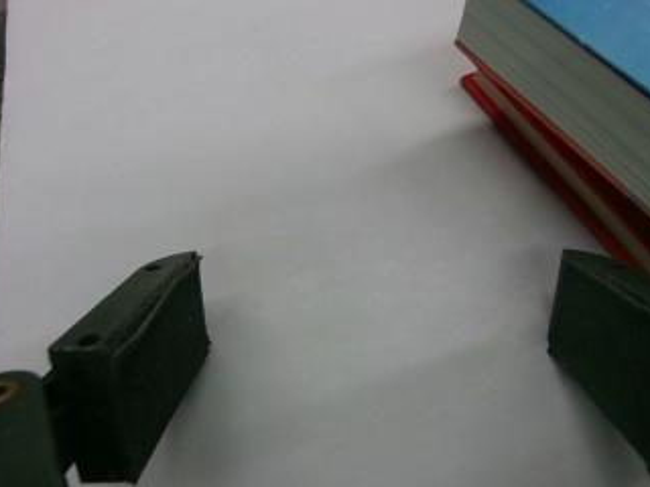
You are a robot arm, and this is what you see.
Query: What is the distance between the camera and point (571,120)?
Result: 9.1 cm.
Query: Locate a red book with one point.
Result: (533,153)
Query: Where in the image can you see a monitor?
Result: Not in the image.
Query: What's the distance to point (185,55) from the camera position?
Result: 15.5 cm.
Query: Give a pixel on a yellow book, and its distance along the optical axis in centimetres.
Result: Not in the image.
